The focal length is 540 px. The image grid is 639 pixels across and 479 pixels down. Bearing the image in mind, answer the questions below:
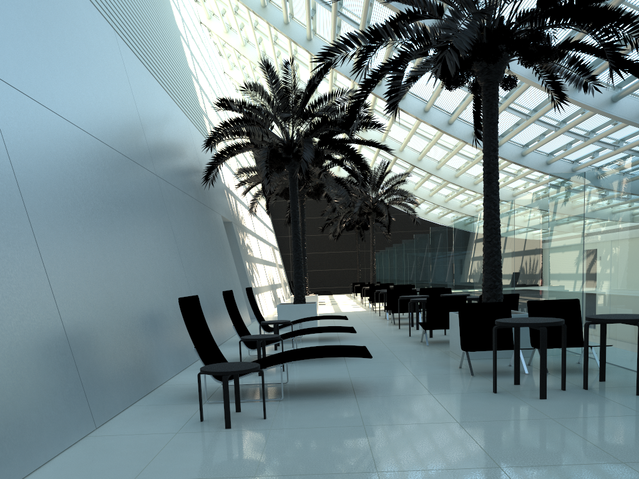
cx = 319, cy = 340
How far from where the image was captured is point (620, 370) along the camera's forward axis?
6.82 meters

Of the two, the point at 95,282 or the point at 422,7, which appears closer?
the point at 95,282

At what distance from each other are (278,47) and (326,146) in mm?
11194

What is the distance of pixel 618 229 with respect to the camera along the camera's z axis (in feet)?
22.8

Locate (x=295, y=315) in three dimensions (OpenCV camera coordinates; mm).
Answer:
(-606, -641, 13714)

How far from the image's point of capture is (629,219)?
668 cm

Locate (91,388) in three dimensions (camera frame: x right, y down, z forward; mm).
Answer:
(-2143, 447, 5113)

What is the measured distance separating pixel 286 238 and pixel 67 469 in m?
35.3

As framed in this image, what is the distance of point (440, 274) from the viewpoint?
16.4 meters

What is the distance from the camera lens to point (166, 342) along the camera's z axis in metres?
7.70

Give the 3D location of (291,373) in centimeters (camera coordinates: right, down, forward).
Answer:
(-39, 46, 749)

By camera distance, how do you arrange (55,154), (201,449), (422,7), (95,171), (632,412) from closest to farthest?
(201,449)
(632,412)
(55,154)
(95,171)
(422,7)

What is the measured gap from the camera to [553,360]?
7749 mm

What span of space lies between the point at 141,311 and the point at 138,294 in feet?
0.83

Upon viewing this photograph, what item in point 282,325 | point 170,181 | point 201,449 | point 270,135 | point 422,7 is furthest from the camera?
point 270,135

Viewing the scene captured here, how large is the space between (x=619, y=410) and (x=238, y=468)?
11.4ft

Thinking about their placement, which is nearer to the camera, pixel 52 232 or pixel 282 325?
pixel 52 232

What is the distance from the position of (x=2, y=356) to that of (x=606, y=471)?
420cm

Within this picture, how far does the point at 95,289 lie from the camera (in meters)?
5.78

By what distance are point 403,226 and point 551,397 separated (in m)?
34.0

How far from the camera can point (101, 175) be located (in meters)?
6.86

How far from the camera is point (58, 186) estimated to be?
18.2ft

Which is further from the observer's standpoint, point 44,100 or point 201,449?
point 44,100
